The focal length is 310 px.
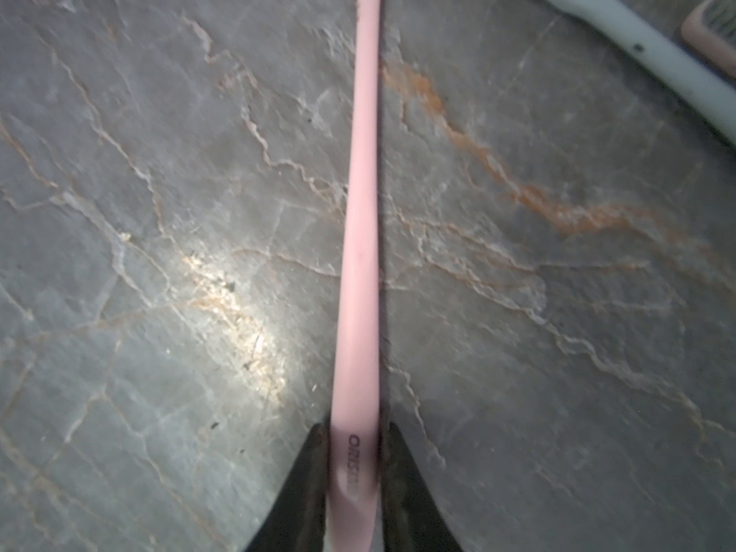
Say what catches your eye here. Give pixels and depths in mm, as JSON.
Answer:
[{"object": "pink toothbrush", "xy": [358, 239], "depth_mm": 91}, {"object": "grey desk", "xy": [97, 239], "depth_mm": 93}]

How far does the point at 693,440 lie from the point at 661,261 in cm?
5.2

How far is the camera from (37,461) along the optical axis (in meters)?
0.10

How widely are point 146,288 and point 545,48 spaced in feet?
0.45

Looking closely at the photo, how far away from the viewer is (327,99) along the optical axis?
0.298ft

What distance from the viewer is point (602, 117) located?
92 mm

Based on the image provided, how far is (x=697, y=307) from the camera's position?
0.10 m

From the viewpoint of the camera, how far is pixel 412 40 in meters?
0.09

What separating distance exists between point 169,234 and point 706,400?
0.17 metres

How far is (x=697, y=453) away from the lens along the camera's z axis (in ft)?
0.33

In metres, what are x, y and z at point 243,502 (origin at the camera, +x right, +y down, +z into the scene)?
(-0.041, 0.069, 0.101)

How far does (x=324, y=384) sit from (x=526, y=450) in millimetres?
65

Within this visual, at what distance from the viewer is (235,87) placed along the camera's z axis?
0.09 meters

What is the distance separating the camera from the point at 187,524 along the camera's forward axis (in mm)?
101

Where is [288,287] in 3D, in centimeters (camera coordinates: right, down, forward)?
(-2.5, 0.3, 9.5)
